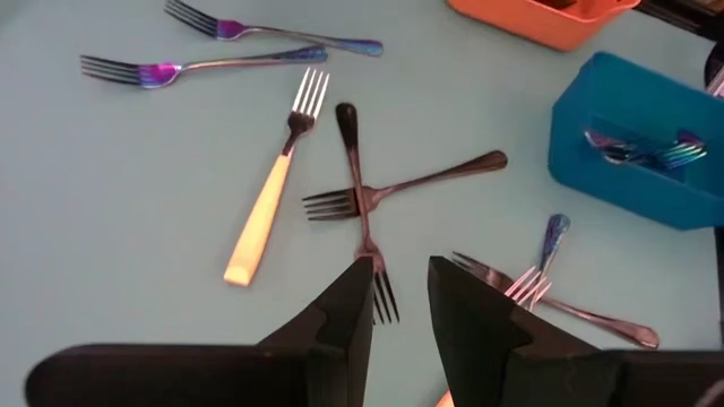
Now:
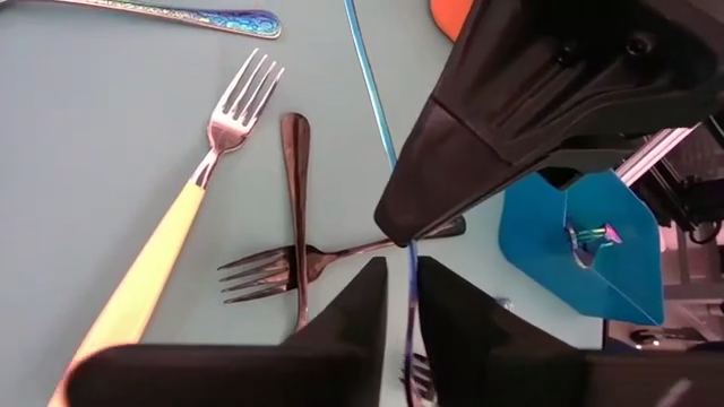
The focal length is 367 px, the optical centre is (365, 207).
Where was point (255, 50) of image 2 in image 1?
[308, 68]
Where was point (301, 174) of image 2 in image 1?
[353, 140]
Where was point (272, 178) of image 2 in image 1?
[333, 146]
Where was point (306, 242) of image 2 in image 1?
[362, 184]
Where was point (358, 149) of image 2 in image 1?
[396, 117]
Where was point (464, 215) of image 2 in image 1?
[502, 150]
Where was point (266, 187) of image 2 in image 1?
[330, 152]
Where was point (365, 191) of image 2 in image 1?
[407, 145]
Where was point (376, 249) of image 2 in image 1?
[420, 184]
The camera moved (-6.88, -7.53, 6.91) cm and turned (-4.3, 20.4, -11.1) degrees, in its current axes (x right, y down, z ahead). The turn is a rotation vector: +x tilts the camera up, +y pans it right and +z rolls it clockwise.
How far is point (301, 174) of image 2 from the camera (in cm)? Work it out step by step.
In image 1: (353, 140)
Lens distortion: small
Without the rotation = (353, 140) rotated by (4.3, -20.4, 11.1) degrees = (232, 90)
Shift in y = 90 - 174 = -84 px
Pixels from centre = 90 - 207 = -117 px
Depth = (focal length * move down - pixels from centre * move ahead) / shift = (367 * (-7.53) - (-117) * 6.91) / (-84) = (-2763.51 - (-808.47)) / (-84) = -1955.04 / (-84) = 23.3 cm
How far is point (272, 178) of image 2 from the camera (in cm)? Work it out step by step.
In image 1: (333, 146)
Lens distortion: small
Without the rotation = (333, 146) rotated by (4.3, -20.4, 11.1) degrees = (207, 90)
Shift in y = 90 - 178 = -88 px
Pixels from centre = 90 - 207 = -117 px
Depth = (focal length * move down - pixels from centre * move ahead) / shift = (367 * (-7.53) - (-117) * 6.91) / (-88) = (-2763.51 - (-808.47)) / (-88) = -1955.04 / (-88) = 22.2 cm
